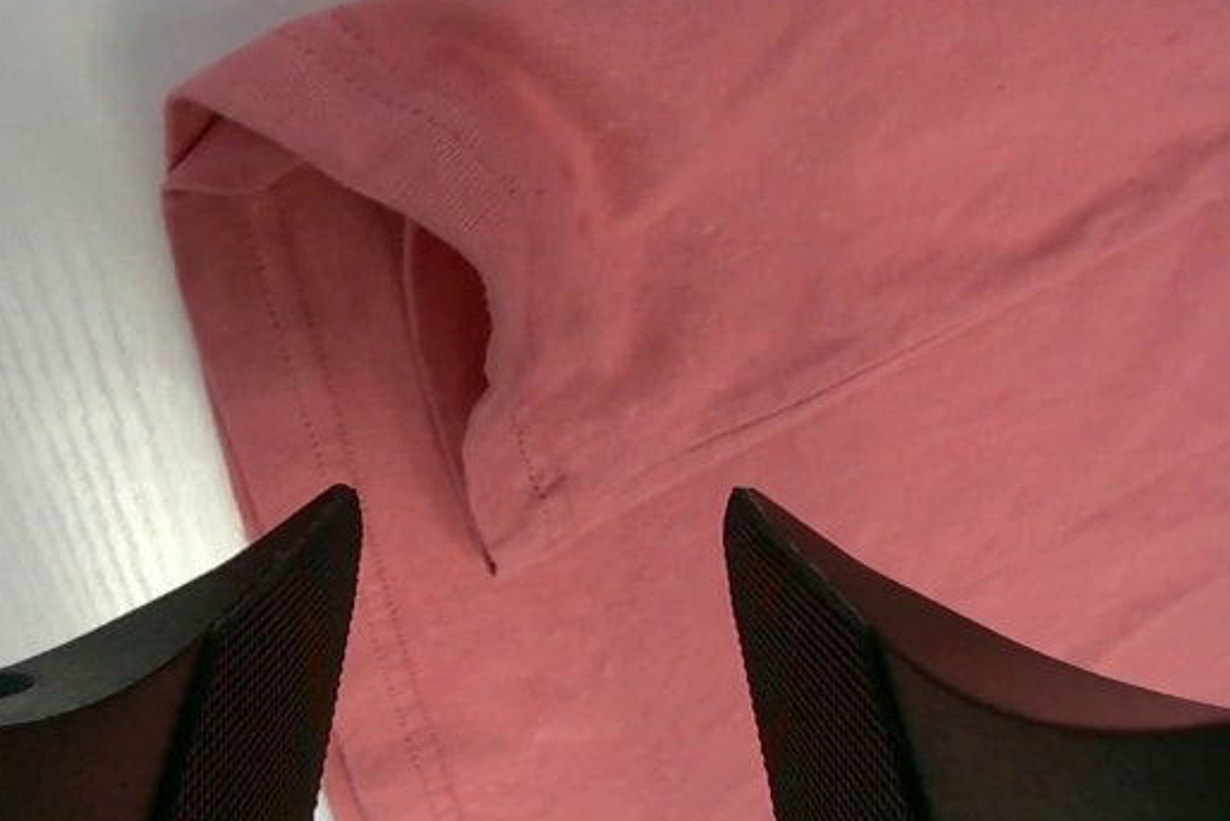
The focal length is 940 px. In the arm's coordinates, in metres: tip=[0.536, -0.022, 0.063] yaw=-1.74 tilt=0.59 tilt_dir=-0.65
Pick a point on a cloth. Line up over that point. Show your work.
Cloth: at (927, 245)
Going straight down, the gripper lands at: (491, 436)
Offset right in the picture ≈ 0.102 m
Offset up in the picture ≈ 0.029 m
Picture right, in the arm's axes = (cos(yaw), sin(yaw)) = (cos(-1.74), sin(-1.74)) = (-0.168, -0.986)
Picture up, in the arm's axes = (-sin(yaw), cos(yaw)) = (0.986, -0.168)
Move = offset right · picture right + offset up · picture up = 0.102 · (-0.168, -0.986) + 0.029 · (0.986, -0.168) = (0.011, -0.105) m
New position = tip + move = (0.536, -0.022) + (0.011, -0.105) = (0.547, -0.127) m
Length of the move = √(0.011² + (-0.105)²) = 0.106 m
Lined up before the move (within 0.02 m)? 0.106 ≥ 0.02, so no
